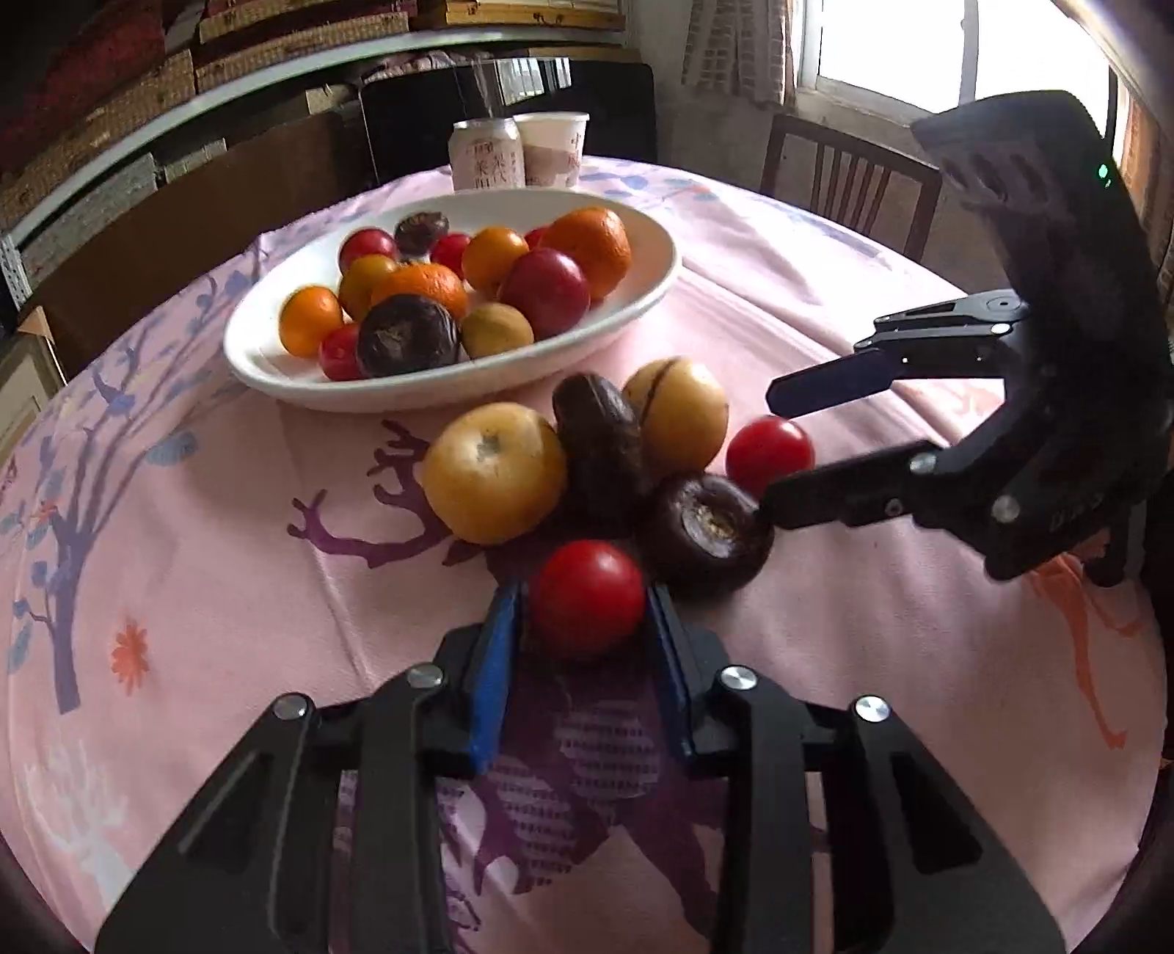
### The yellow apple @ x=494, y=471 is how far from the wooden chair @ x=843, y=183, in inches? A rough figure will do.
Close to 36 inches.

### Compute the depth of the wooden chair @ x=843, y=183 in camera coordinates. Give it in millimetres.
The depth is 612 millimetres.

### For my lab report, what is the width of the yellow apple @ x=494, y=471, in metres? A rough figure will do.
0.04 metres

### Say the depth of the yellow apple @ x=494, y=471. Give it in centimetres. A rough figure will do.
12 centimetres.

